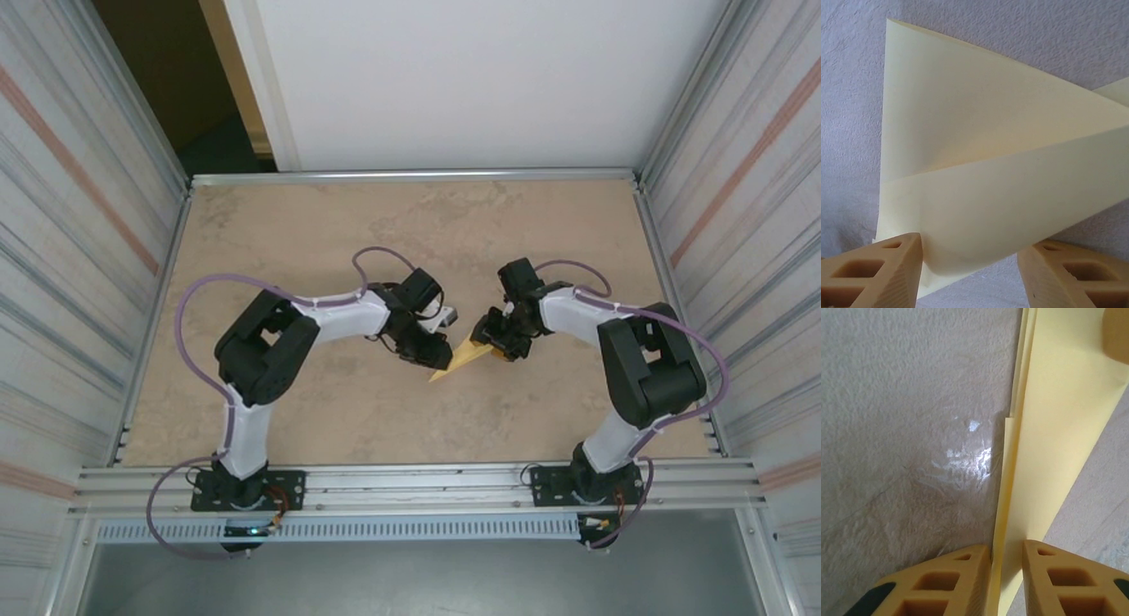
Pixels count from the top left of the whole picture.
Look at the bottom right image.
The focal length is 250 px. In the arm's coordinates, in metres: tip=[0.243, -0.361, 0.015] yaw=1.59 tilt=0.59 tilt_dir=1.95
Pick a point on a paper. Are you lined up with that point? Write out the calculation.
Paper: pixel (1066, 436)
Where the gripper would land: (1001, 551)
Gap right in the picture ≈ 0.029 m
Gap up in the picture ≈ 0.041 m
Picture right, in the arm's axes = (cos(yaw), sin(yaw)) = (cos(1.59), sin(1.59)) = (-0.019, 1.000)
Picture up, in the arm's axes = (-sin(yaw), cos(yaw)) = (-1.000, -0.019)
Move = gap right * picture right + gap up * picture up = 0.029 * (-0.019, 1.000) + 0.041 * (-1.000, -0.019) = (-0.042, 0.028) m
New position = tip + move = (0.243, -0.361) + (-0.042, 0.028) = (0.201, -0.333) m
Length of the move = sqrt((-0.042)^2 + 0.028^2) = 0.050 m
Lined up (within 0.02 m)? 0.050 >= 0.02, so no
